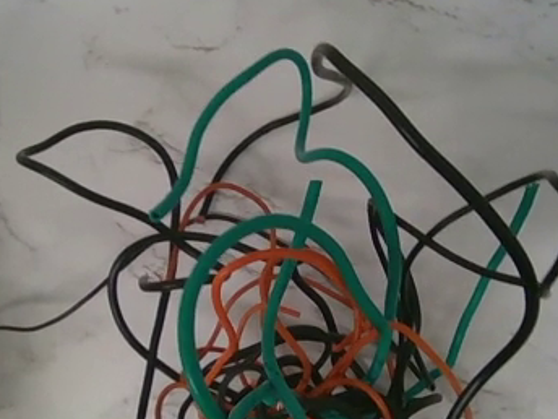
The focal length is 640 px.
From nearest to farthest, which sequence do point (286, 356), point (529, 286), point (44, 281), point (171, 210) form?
point (529, 286)
point (286, 356)
point (171, 210)
point (44, 281)

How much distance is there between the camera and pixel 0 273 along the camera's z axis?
0.263m

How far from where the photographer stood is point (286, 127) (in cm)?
21.8

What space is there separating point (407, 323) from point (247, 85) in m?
0.097

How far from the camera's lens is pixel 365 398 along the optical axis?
0.192m

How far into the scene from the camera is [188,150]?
0.229 meters

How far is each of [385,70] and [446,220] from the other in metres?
0.051

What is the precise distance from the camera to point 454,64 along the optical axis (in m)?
0.199

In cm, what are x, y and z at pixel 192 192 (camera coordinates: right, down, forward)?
(-3.1, -0.6, 23.0)

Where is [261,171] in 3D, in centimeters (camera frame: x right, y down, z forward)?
(-0.6, -1.3, 22.1)

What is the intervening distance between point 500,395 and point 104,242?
0.490ft

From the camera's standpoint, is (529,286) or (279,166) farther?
(279,166)

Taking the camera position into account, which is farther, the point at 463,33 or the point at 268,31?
the point at 268,31

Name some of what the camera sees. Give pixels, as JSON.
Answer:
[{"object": "green strand", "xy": [187, 314]}]

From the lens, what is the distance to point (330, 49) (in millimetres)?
213

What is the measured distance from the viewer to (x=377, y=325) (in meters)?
0.188

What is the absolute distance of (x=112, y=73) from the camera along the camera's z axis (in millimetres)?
245
